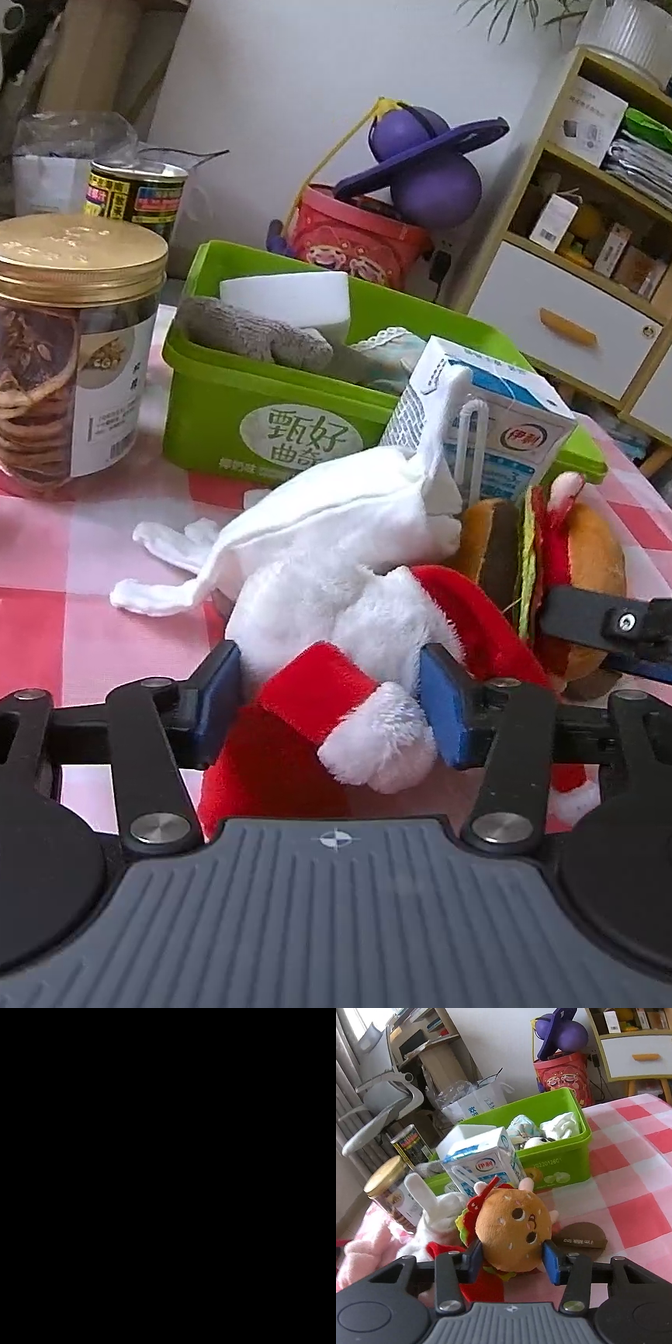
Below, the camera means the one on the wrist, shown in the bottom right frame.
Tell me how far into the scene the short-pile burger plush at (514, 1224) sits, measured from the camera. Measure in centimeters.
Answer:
12.5 centimeters
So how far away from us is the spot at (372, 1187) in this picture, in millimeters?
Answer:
273 millimeters
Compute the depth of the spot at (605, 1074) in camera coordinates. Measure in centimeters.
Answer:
95.2 centimeters
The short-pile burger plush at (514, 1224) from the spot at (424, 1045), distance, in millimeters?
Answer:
1234 millimeters
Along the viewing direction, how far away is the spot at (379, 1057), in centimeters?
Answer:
102.5 centimeters
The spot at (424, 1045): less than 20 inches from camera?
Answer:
No
